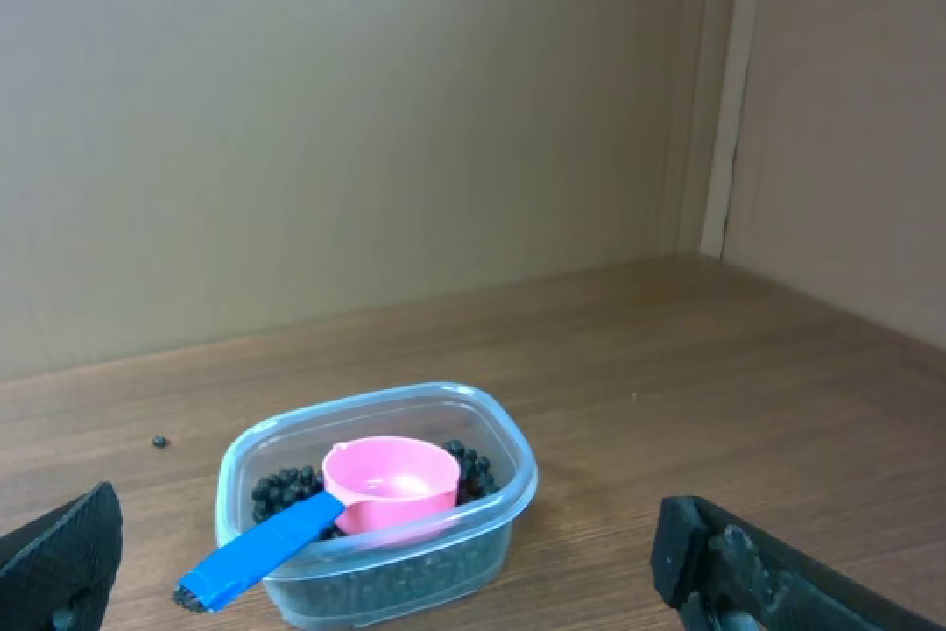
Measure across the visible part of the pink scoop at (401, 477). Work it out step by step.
True span ≈ 7.2 cm
Endpoints: (329, 491), (460, 467)
Span in pixels = √((460 − 329)² + (491 − 467)²) = 133 px
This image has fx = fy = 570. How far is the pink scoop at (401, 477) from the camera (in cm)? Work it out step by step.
Depth = focal length × true span ÷ span in pixels = 570 × 7.2 ÷ 133 = 30.9 cm
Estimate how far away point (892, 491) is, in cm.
33.5
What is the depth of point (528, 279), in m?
0.691
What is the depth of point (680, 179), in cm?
68.8
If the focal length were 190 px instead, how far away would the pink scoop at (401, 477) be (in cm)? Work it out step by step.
Depth = focal length × true span ÷ span in pixels = 190 × 7.2 ÷ 133 = 10.3 cm
